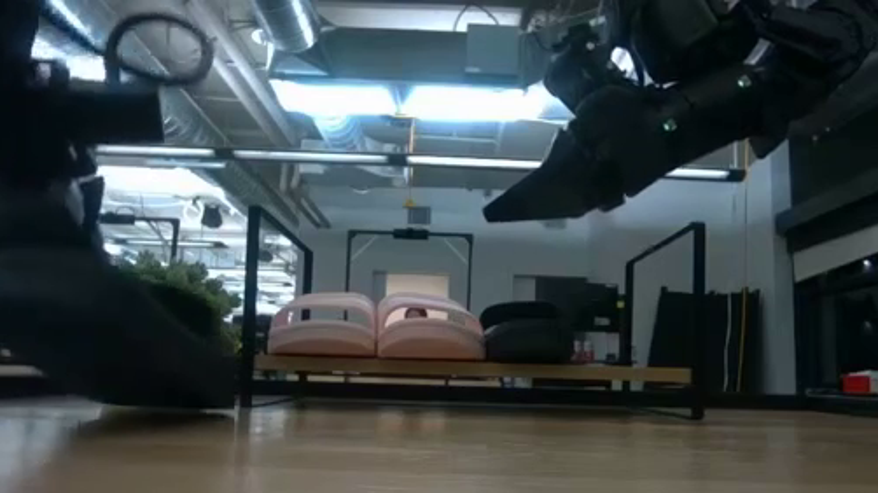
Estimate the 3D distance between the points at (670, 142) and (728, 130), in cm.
4.3
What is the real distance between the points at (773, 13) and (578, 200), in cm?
17.3
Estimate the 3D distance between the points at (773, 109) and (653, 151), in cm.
13.5
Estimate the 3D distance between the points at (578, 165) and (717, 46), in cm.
14.1
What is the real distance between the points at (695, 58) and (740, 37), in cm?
3.2
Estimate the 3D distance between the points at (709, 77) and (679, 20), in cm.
4.6
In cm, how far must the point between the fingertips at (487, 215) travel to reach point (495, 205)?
1.2
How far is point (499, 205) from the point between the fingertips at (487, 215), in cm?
1.4
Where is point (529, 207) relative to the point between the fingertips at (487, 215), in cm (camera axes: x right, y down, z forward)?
2.9, -0.4, -1.4
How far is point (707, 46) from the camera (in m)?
0.404
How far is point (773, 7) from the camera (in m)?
0.378
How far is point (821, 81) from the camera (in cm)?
38.4
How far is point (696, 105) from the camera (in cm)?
38.8
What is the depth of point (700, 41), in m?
0.399
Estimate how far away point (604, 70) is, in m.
0.373
